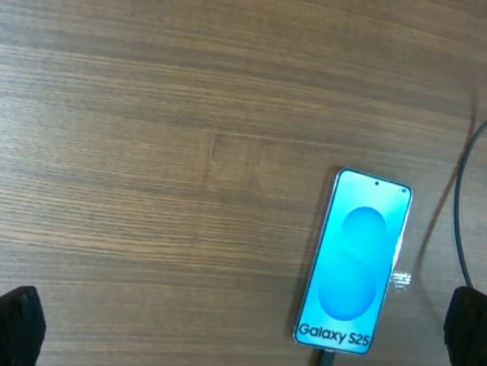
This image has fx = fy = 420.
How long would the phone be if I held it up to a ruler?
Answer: My estimate is 5.7 inches.
